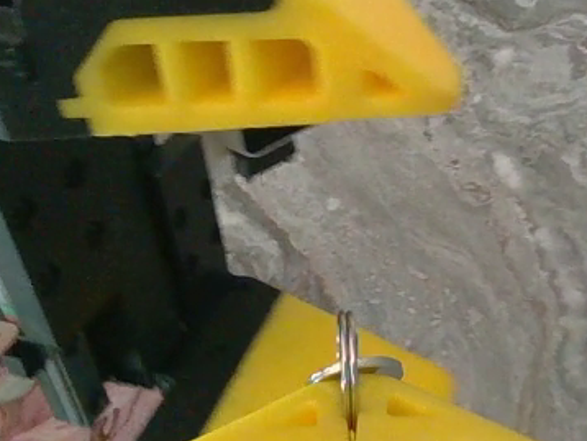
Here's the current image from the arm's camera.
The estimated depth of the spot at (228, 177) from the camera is 47.7 cm.
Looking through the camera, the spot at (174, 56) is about 10.0 cm away.
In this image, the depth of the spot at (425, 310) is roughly 35.4 cm.
